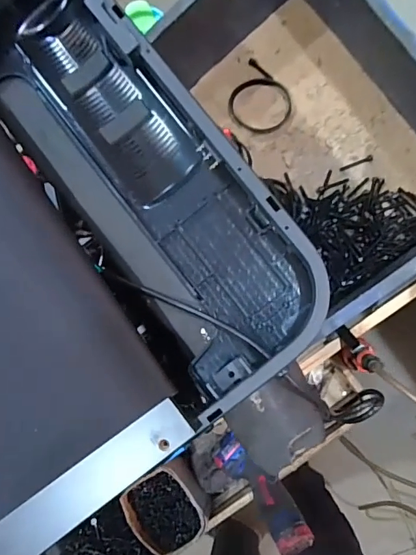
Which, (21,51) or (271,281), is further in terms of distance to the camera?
(21,51)

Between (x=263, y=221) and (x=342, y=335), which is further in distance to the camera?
(x=342, y=335)

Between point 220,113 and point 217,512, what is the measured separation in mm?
661

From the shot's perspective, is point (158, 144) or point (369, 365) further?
point (369, 365)

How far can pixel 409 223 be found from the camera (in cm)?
71.5

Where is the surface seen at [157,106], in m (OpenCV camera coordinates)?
(-0.052, -0.178, 0.499)

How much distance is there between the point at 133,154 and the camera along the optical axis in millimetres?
501

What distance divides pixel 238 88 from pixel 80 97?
1.146 feet

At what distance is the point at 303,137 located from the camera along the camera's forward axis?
0.762 meters

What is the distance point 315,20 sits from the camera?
0.759 m

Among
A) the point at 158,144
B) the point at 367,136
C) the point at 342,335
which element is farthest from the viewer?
the point at 367,136

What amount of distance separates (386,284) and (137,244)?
0.317 m

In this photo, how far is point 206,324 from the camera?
0.470m

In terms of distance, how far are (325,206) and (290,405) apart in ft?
1.306

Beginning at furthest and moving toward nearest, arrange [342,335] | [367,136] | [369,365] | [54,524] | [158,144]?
[367,136] > [342,335] > [369,365] > [158,144] > [54,524]

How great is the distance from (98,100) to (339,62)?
0.425m

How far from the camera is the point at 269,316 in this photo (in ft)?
1.500

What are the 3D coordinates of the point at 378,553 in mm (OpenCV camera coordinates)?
(484, 782, 1222)

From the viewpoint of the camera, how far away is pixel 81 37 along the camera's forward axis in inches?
20.31

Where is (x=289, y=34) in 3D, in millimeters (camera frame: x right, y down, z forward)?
(132, -387, 767)

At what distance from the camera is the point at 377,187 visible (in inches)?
28.86

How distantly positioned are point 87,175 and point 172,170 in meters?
0.095

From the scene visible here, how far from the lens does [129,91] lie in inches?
20.00
